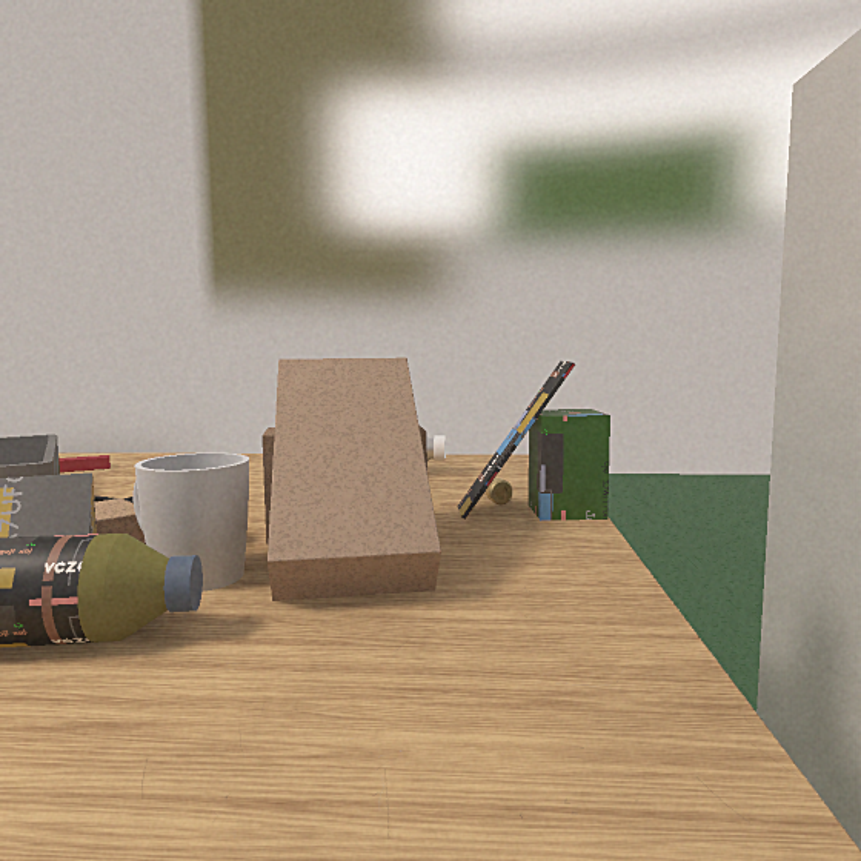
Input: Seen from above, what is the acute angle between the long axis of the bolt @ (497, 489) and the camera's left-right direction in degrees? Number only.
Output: 74
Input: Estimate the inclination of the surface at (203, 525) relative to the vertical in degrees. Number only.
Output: 5
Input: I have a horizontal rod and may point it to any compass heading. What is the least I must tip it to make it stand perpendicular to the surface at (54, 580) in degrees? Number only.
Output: 28
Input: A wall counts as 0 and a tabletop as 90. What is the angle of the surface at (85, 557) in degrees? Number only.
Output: 53
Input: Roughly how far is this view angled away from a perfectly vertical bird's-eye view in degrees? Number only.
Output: 83
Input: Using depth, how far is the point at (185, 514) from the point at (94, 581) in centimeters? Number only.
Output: 8.8
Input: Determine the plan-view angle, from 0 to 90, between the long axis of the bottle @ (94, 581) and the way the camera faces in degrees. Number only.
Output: 84
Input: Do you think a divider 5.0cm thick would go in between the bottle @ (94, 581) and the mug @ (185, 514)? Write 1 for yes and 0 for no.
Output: 0
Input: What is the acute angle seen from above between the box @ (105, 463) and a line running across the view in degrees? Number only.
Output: 25
